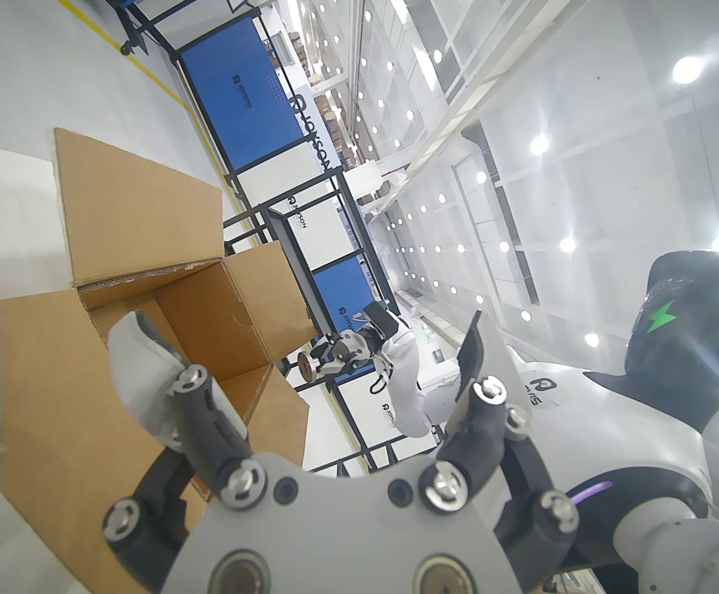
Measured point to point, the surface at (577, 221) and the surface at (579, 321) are 1.65 meters apart.
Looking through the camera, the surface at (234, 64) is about 2.80 meters away.
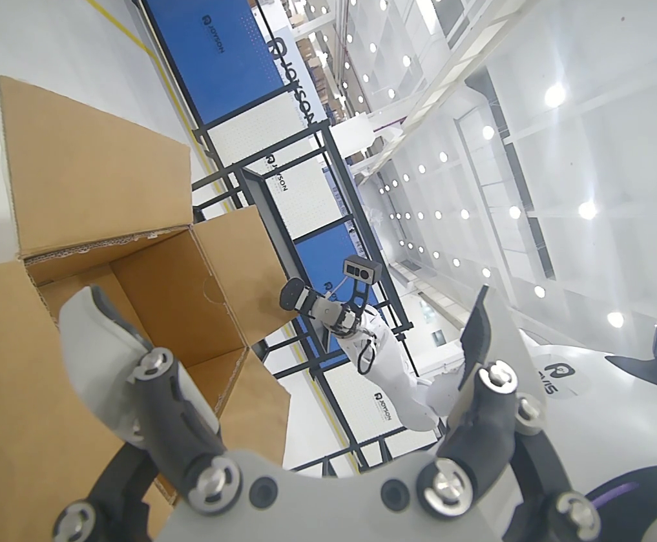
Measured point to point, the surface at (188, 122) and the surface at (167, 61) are 0.61 meters apart.
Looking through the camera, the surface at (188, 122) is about 3.06 meters away.
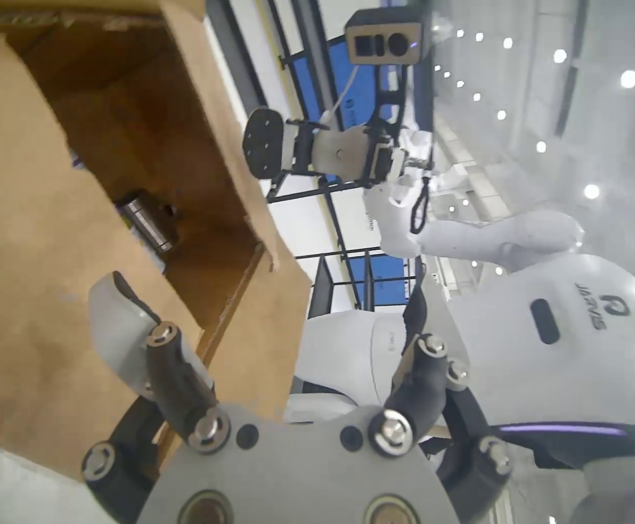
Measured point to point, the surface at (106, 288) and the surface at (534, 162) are 6.30 meters apart.
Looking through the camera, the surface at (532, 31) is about 3.64 meters away.
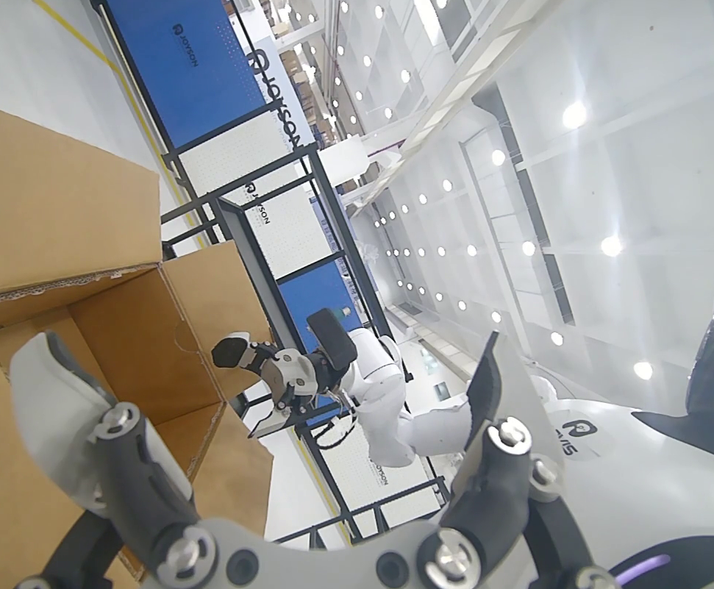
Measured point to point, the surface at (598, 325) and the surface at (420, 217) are 3.23 meters apart.
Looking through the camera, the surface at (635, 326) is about 4.57 meters away.
